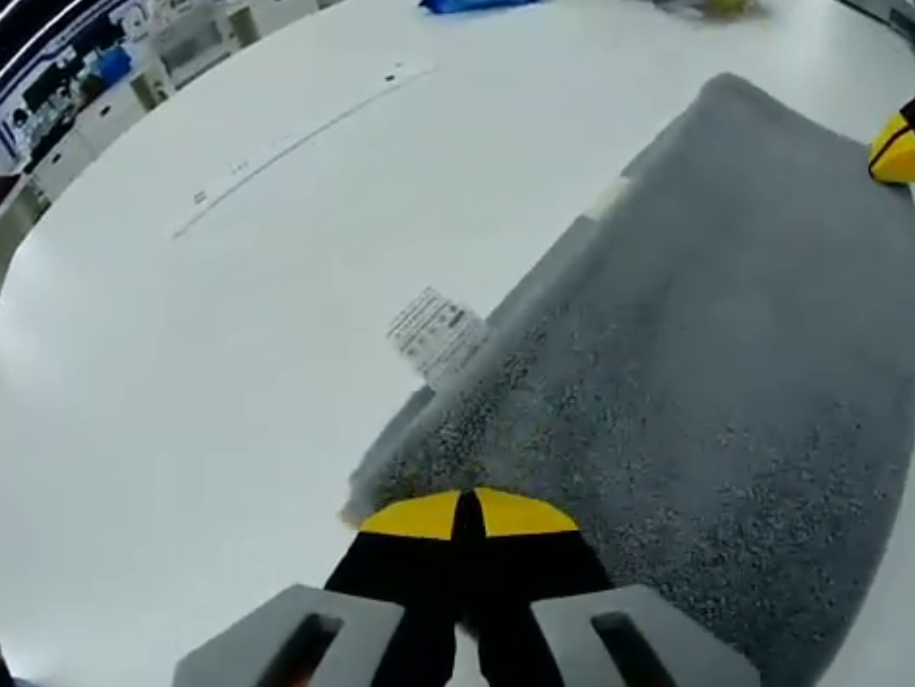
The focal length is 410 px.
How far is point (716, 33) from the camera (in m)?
0.361
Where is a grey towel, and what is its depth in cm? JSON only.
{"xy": [710, 337], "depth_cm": 13.2}
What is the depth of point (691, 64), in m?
0.302
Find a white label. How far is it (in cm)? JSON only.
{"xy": [436, 333], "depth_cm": 17.2}
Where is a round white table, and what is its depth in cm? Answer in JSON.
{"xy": [207, 357], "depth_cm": 18.2}
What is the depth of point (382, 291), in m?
0.189
